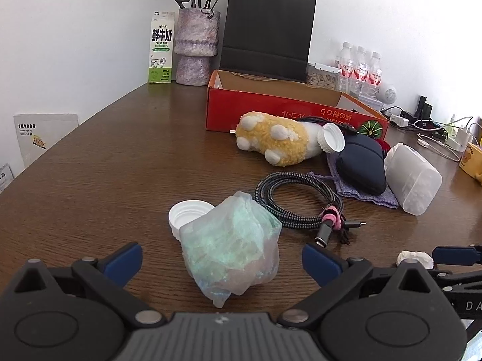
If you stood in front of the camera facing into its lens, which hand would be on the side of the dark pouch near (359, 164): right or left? left
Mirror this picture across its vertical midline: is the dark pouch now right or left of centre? left
